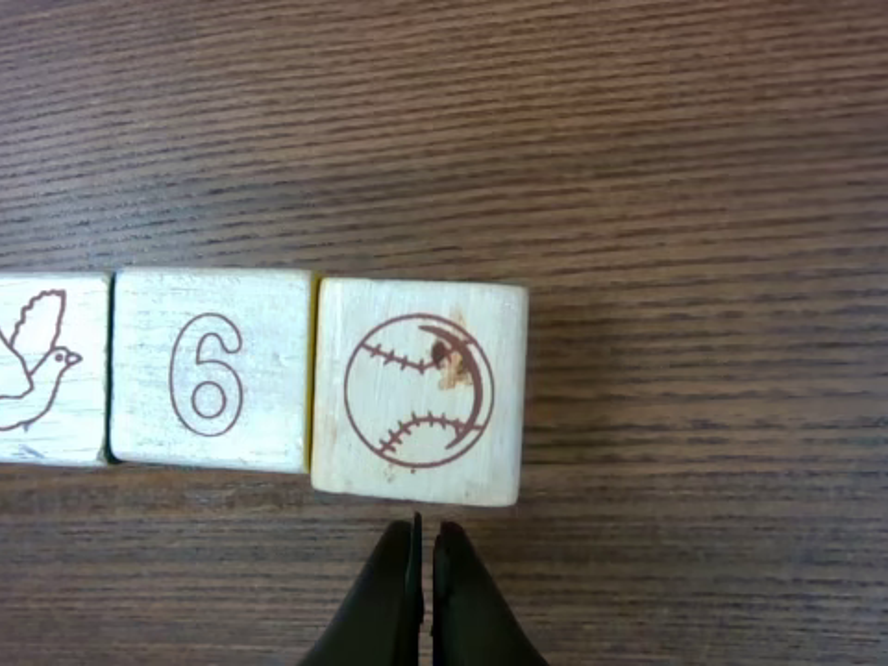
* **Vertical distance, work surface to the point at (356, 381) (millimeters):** 31
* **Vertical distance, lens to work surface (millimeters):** 113
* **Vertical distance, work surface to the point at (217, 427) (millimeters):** 32
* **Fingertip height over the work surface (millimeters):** 18
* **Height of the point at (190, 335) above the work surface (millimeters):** 32
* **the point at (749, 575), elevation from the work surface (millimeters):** 0
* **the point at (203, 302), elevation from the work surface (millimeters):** 32
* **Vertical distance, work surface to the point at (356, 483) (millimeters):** 31
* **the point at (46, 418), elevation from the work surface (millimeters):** 32
